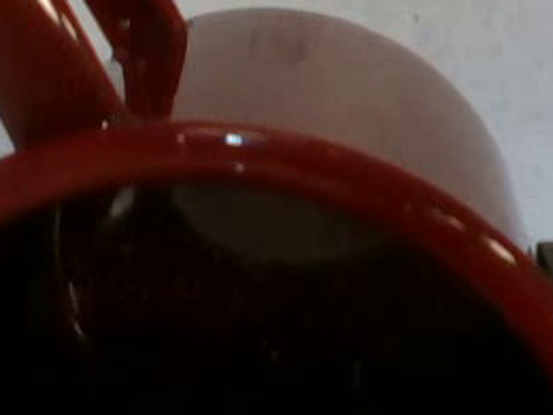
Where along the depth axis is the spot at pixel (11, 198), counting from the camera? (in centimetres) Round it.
12 cm.
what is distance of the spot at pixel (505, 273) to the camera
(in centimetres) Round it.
12 cm or so.
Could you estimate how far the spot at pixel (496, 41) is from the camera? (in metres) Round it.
Depth: 0.29 m.
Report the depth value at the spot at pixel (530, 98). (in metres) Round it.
The depth is 0.29 m.
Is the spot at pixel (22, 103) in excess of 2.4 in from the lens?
Yes
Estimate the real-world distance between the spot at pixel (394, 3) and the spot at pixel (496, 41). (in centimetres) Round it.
approx 3 cm
